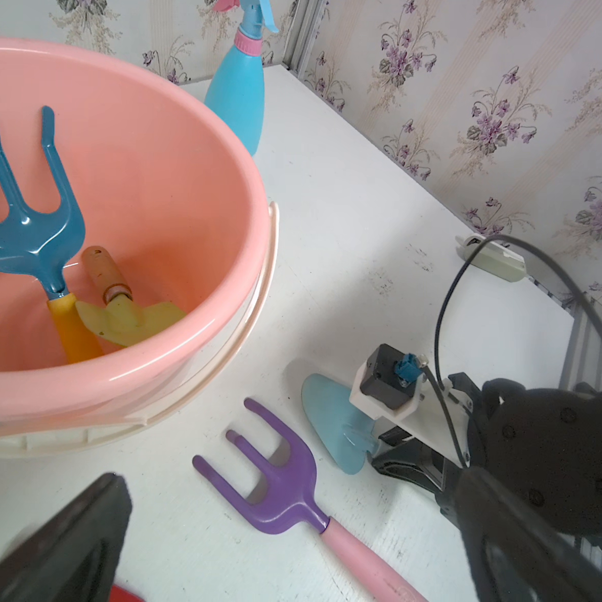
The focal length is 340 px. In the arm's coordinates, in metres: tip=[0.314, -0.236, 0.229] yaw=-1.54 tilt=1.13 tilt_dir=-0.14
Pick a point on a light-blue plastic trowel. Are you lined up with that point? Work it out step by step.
Light-blue plastic trowel: at (343, 428)
Going straight down, the gripper lands at: (203, 533)
Error right in the image ~ 0.123 m
Error up in the image ~ 0.081 m
Image right, in the arm's axes = (cos(yaw), sin(yaw)) = (cos(-1.54), sin(-1.54)) = (0.031, -1.000)
Image up, in the arm's axes = (-sin(yaw), cos(yaw)) = (1.000, 0.031)
Move = error right * image right + error up * image up = 0.123 * (0.031, -1.000) + 0.081 * (1.000, 0.031) = (0.085, -0.120) m
Goal = tip + move = (0.314, -0.236) + (0.085, -0.120) = (0.399, -0.356) m
Distance to move = sqrt(0.085**2 + (-0.120)**2) = 0.147 m
Lined up (within 0.02 m)? 0.147 >= 0.02, so no
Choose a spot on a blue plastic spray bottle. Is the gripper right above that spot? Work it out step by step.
Blue plastic spray bottle: at (235, 95)
Going straight down, the gripper lands at: (203, 533)
Error right in the image ~ -0.034 m, after correcting for the viewing angle (in raw pixels, the point is right of the landing spot)
Error up in the image ~ 0.412 m
Image right, in the arm's axes = (cos(yaw), sin(yaw)) = (cos(-1.54), sin(-1.54)) = (0.031, -1.000)
Image up, in the arm's axes = (-sin(yaw), cos(yaw)) = (1.000, 0.031)
Move = error right * image right + error up * image up = -0.034 * (0.031, -1.000) + 0.412 * (1.000, 0.031) = (0.411, 0.047) m
Goal = tip + move = (0.314, -0.236) + (0.411, 0.047) = (0.725, -0.189) m
Distance to move = sqrt(0.411**2 + 0.047**2) = 0.414 m
Lined up (within 0.02 m)? 0.414 >= 0.02, so no
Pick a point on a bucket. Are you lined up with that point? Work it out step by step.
Bucket: at (166, 198)
Going straight down, the gripper lands at: (203, 533)
Error right in the image ~ -0.072 m
Error up in the image ~ 0.204 m
Image right, in the arm's axes = (cos(yaw), sin(yaw)) = (cos(-1.54), sin(-1.54)) = (0.031, -1.000)
Image up, in the arm's axes = (-sin(yaw), cos(yaw)) = (1.000, 0.031)
Move = error right * image right + error up * image up = -0.072 * (0.031, -1.000) + 0.204 * (1.000, 0.031) = (0.202, 0.078) m
Goal = tip + move = (0.314, -0.236) + (0.202, 0.078) = (0.516, -0.158) m
Distance to move = sqrt(0.202**2 + 0.078**2) = 0.217 m
Lined up (within 0.02 m)? 0.217 >= 0.02, so no
